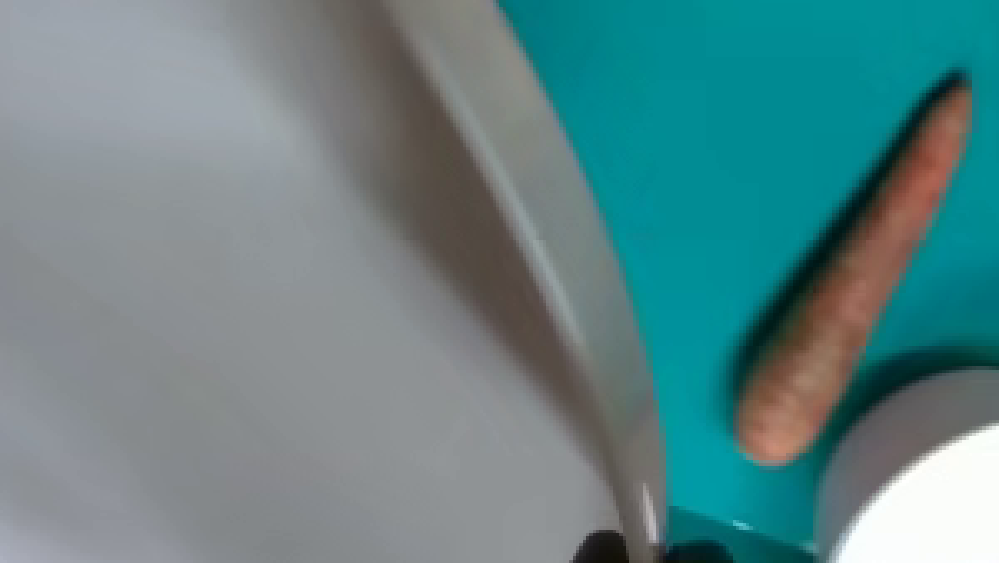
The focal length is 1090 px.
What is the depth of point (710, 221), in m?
0.320
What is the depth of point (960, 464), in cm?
37.1
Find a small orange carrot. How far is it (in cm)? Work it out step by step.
Pixel: (810, 354)
Opposite edges: (753, 459), (968, 83)
Apparent size = sqrt((968 - 753)^2 + (459 - 83)^2) = 433 px
Actual size: about 12.7 cm
Distance = focal length * actual size / apparent size = 1090 * 12.7 / 433 = 32.0 cm
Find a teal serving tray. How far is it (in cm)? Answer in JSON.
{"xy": [744, 38], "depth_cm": 30.0}
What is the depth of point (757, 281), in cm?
33.2
